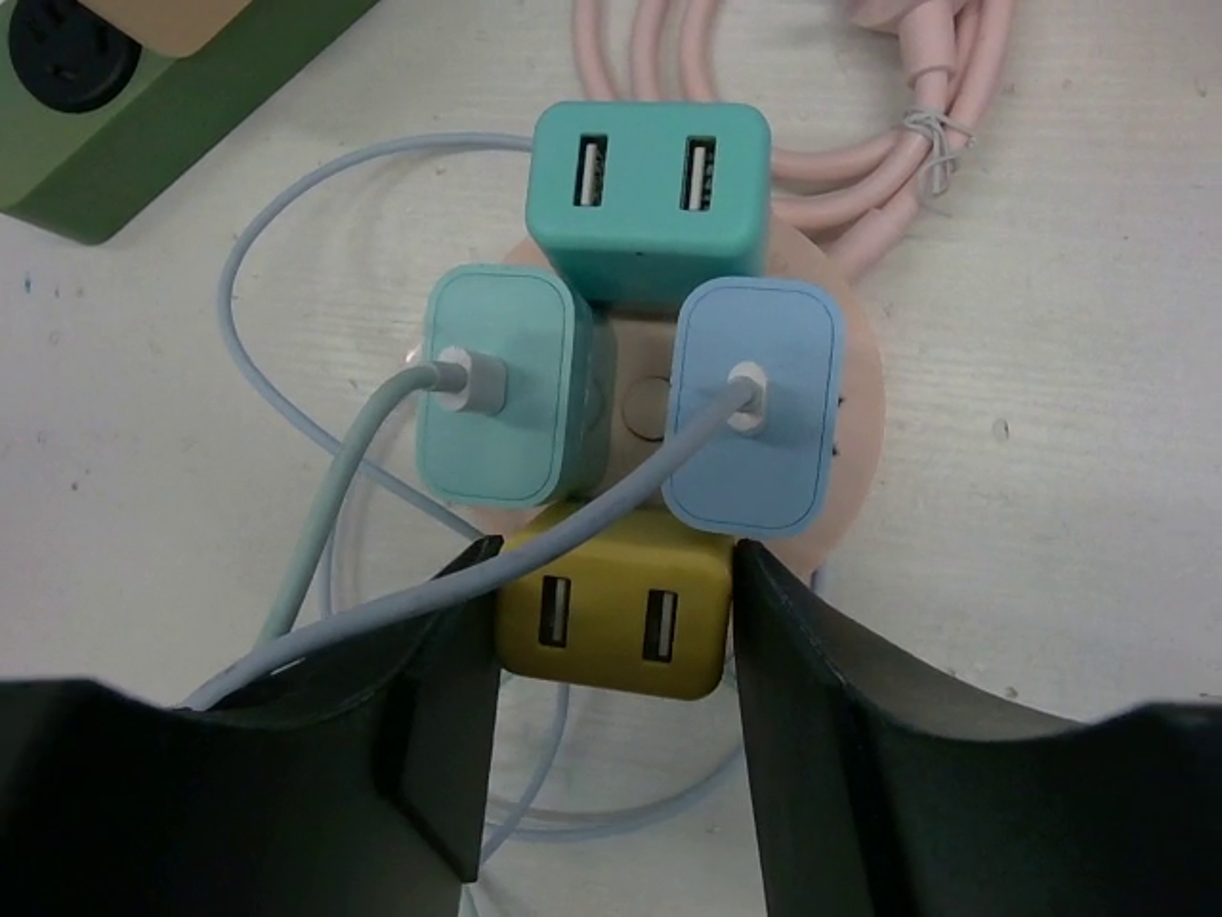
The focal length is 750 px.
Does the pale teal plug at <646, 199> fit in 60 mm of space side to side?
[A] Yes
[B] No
[A]
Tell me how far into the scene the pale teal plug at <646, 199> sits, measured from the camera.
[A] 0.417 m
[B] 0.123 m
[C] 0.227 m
[B]
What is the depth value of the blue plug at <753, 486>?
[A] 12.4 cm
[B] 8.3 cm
[A]
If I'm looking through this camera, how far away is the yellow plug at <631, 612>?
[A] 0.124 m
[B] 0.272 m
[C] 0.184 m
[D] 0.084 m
[A]
